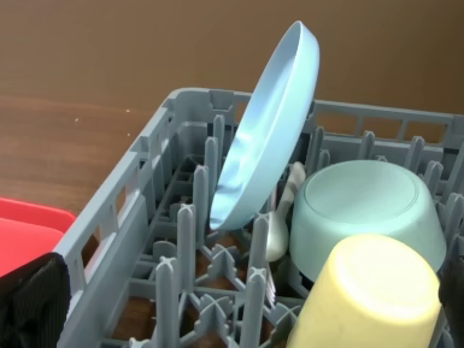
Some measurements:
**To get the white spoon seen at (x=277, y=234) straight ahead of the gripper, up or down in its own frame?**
Down

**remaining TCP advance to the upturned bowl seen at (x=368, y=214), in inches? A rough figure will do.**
6 in

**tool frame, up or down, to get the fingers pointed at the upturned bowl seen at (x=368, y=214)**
Down

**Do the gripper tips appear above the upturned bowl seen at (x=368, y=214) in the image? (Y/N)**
N

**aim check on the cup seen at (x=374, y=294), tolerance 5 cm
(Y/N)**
N

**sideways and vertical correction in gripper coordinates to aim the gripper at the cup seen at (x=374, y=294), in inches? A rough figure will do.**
Right: 2 in / down: 3 in

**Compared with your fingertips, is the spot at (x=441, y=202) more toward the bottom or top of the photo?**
Top

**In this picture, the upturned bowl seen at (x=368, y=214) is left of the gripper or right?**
Right

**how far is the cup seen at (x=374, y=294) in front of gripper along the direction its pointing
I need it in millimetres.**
62 mm

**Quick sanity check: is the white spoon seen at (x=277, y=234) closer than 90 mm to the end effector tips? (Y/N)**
N

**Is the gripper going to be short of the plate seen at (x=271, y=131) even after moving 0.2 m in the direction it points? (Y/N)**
N

